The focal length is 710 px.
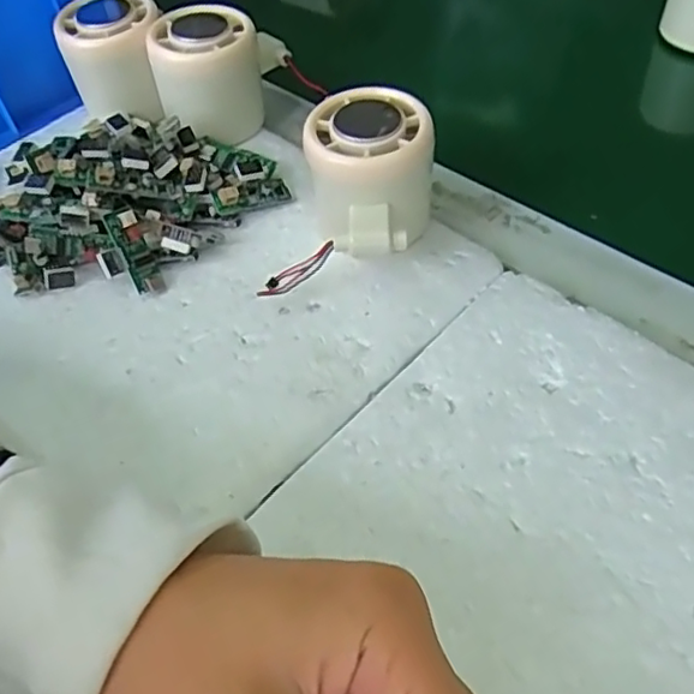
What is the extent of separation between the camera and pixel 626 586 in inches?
9.17

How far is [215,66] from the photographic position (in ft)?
1.153

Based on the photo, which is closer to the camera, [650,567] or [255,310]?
[650,567]

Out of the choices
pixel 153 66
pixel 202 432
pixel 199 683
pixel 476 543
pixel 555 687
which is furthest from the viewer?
pixel 153 66

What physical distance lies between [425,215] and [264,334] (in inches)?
3.73

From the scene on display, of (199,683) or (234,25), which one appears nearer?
(199,683)

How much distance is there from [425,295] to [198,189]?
12.1cm

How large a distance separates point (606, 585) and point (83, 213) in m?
0.261

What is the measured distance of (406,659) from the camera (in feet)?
0.538

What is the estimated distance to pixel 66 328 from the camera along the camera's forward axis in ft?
1.039

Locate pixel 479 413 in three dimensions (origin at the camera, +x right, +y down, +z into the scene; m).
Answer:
(0.052, 0.026, 0.277)

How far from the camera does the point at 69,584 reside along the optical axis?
0.170 metres

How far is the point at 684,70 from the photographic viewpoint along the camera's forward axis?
1.524ft

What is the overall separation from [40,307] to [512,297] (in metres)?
0.214

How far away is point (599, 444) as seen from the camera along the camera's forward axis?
0.869ft

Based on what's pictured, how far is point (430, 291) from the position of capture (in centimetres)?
31.3

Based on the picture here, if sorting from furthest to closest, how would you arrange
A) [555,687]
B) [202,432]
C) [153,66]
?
[153,66] → [202,432] → [555,687]

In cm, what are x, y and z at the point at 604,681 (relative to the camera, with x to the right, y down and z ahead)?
(7.9, 10.2, 21.6)

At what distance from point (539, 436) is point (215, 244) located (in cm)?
17.3

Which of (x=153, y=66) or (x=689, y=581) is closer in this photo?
(x=689, y=581)

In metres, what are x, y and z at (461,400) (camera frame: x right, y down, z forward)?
(0.045, 0.021, 0.281)

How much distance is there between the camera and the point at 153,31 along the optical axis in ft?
1.175

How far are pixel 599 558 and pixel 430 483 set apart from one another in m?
0.062
